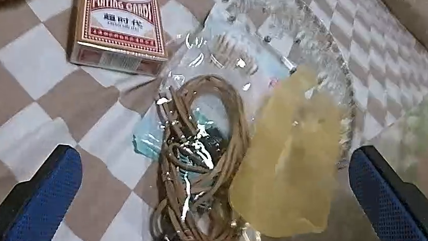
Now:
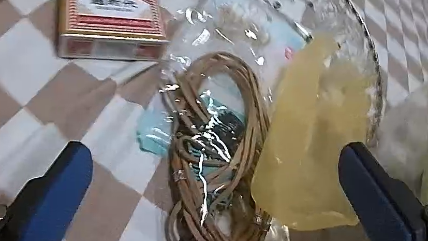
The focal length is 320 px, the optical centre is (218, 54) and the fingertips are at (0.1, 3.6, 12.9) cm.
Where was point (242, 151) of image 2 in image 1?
[224, 162]
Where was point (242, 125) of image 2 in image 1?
[226, 140]
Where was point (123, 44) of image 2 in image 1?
[128, 58]
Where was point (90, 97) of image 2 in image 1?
[95, 100]
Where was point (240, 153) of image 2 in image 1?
[222, 163]
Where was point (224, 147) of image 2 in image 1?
[209, 157]
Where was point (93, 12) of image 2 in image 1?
[104, 26]
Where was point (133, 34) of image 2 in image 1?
[138, 50]
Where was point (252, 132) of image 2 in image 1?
[234, 147]
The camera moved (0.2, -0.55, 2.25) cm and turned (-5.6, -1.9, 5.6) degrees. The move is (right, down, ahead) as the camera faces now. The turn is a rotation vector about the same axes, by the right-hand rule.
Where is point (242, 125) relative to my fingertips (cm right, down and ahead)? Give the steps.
Same point in image 1: (226, 140)
Lens distortion: small
With the camera's turn undone = (226, 140) rotated by (5.6, 1.9, -5.6) degrees = (243, 106)
Shift in y = 106 - 125 = -19 px
Pixels from centre = 106 - 54 = 52 px
Depth = (focal length · move down - pixels from centre · move ahead) / shift = (320 · (-0.55) - 52 · 2.25) / (-19) = (-176 - 117) / (-19) = -293 / (-19) = 15.4 cm
Right of the camera = (x - centre x) · depth / focal length = (242 - 218) · 15.4 / 320 = 1.2 cm
Down from the camera = (y - centre y) · depth / focal length = (125 - 54) · 15.4 / 320 = 3.4 cm
Offset = (right, down, depth) - fingertips = (1.2, 3.4, 15.4) - (0.1, 3.6, 12.9) = (1.1, -0.2, 2.5) cm
Between the fingers? no
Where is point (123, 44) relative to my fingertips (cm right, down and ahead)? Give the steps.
Same point in image 1: (128, 58)
Lens distortion: small
With the camera's turn undone = (128, 58) rotated by (5.6, 1.9, -5.6) degrees = (138, 35)
Shift in x = 138 - 123 = 15 px
Pixels from centre = 138 - 218 = -80 px
Depth = (focal length · move right - pixels from centre · move ahead) / shift = (320 · 0.2 - (-80) · 2.25) / 15 = (64 - (-180)) / 15 = 244 / 15 = 16.3 cm
Right of the camera ≈ -5.0 cm
Down from the camera ≈ -0.5 cm
Offset = (right, down, depth) - fingertips = (-5.0, -0.5, 16.3) - (0.1, 3.6, 12.9) = (-5.1, -4.1, 3.4) cm
Between the fingers? no
